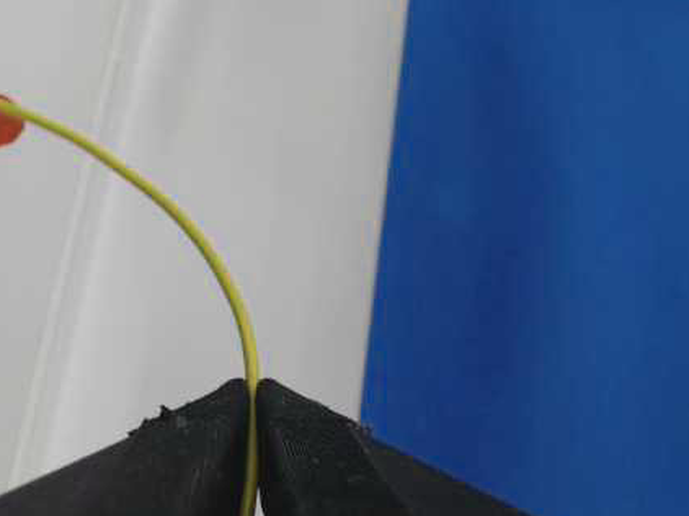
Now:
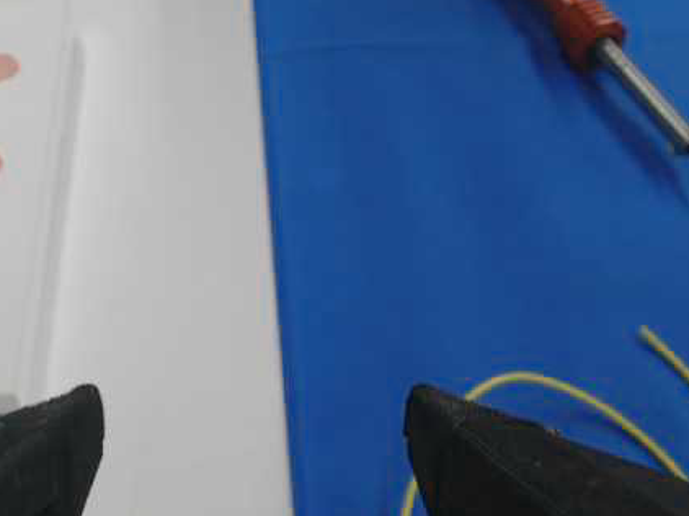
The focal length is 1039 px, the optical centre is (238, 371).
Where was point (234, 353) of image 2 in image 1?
hidden
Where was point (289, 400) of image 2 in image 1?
out of view
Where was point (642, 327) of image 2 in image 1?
out of view
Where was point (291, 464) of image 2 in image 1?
out of view
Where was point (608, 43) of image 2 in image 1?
out of view
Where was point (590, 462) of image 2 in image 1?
on the gripper
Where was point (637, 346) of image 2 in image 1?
out of view
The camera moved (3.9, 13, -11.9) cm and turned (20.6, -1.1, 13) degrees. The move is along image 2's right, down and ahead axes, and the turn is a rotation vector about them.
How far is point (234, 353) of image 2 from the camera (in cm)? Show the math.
In image 1: hidden, so can't triangulate
Estimated depth ≈ 37.9 cm
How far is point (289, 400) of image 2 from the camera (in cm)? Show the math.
In image 1: out of view, so can't triangulate
Estimated depth ≈ 36.0 cm
